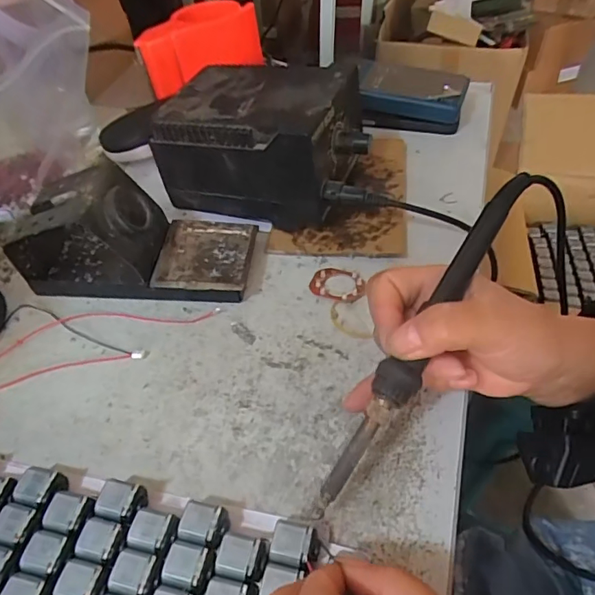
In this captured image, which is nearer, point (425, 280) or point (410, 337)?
point (410, 337)

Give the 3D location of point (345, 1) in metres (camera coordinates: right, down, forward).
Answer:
(0.217, -1.326, 2.215)

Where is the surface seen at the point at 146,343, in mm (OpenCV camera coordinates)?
(-104, 31, 340)

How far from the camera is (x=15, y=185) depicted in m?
0.420

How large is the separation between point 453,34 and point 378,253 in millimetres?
1221

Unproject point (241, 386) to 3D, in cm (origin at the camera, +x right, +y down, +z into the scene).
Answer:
(-3.6, 5.7, 31.6)

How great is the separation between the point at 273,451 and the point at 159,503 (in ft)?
0.219

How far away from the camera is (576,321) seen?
0.279 metres

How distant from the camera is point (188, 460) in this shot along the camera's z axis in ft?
0.934

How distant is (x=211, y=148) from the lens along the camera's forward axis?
14.65 inches

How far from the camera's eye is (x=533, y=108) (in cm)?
62.8

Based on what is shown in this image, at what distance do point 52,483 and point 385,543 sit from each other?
17.7cm

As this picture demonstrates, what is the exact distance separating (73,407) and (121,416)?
33 millimetres

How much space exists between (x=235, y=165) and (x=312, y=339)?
145 millimetres

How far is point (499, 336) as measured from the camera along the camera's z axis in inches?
9.27

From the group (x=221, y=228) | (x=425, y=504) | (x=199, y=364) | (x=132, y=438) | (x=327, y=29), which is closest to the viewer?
(x=425, y=504)

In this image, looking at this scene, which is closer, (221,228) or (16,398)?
(16,398)

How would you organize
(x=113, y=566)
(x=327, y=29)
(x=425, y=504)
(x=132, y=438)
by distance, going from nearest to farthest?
(x=113, y=566) → (x=425, y=504) → (x=132, y=438) → (x=327, y=29)

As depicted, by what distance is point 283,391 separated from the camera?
31.1cm

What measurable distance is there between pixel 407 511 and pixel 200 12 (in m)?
0.541

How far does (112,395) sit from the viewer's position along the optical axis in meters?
0.315

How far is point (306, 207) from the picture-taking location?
38.3 cm

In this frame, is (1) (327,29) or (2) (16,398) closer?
(2) (16,398)
